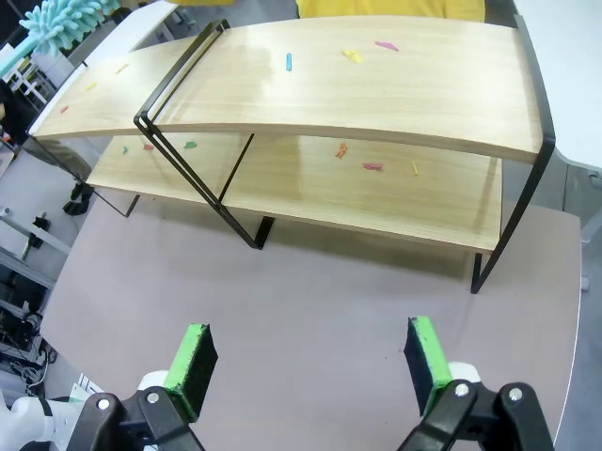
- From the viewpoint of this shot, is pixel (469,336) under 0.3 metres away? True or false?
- false
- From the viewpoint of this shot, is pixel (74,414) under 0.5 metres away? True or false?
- false
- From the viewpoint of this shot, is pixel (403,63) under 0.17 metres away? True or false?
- false
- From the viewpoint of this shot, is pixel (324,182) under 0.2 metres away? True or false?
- false
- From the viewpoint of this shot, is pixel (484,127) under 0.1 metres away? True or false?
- false
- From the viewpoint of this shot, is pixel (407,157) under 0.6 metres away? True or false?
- true
